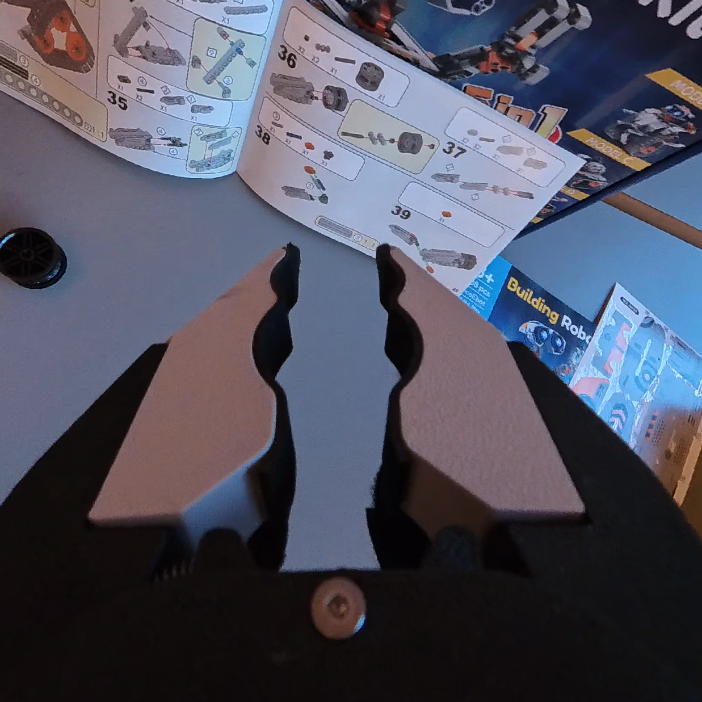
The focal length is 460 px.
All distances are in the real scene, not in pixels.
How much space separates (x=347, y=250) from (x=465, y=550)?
0.275 m

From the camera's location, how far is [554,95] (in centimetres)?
20.9

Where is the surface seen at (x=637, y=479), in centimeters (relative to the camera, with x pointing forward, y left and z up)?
(7.2, -4.2, -1.8)

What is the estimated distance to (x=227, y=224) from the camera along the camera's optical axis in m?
0.296

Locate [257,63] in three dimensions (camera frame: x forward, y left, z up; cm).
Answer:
(22.8, 5.1, 15.7)

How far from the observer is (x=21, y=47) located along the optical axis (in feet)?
0.787

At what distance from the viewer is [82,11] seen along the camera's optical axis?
212mm

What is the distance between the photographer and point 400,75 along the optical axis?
216 millimetres

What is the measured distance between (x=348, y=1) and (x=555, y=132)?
0.414ft

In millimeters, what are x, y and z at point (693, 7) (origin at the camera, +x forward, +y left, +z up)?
(154, -126, 127)

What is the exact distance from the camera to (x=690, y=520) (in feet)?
1.251

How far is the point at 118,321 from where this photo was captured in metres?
0.271

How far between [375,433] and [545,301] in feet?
0.571

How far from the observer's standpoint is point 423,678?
0.164ft

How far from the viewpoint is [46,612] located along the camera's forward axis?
0.189 ft
